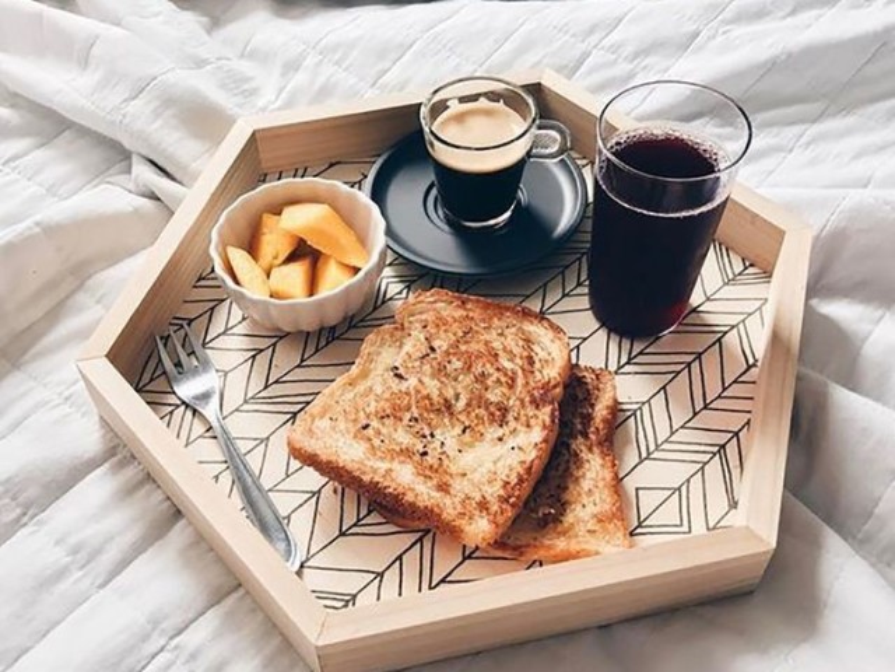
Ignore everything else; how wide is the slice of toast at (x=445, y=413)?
approx. 12.5 cm
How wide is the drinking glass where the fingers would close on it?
approx. 6.9 cm
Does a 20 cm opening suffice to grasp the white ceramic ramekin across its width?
yes
